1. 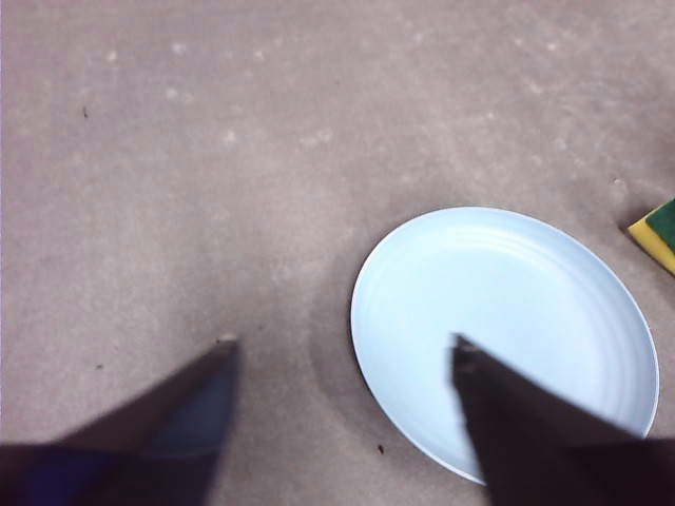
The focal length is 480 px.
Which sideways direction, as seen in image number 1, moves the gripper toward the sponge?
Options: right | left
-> right
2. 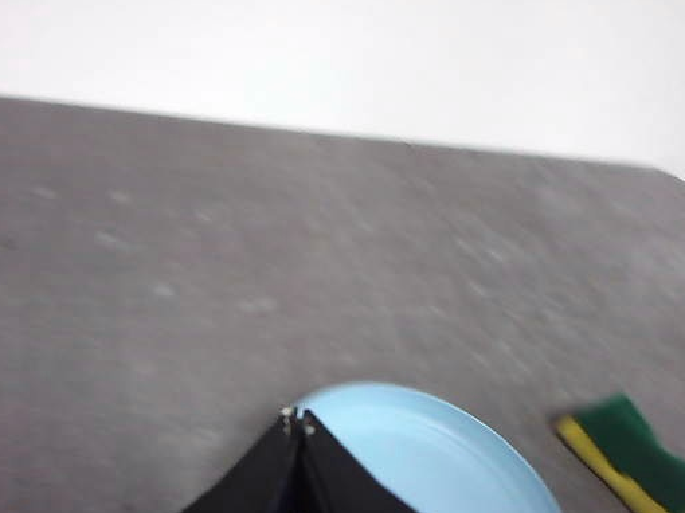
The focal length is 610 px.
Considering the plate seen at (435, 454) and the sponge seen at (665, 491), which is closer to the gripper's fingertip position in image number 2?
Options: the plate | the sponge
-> the plate
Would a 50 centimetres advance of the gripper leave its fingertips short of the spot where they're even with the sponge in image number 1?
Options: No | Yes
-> No
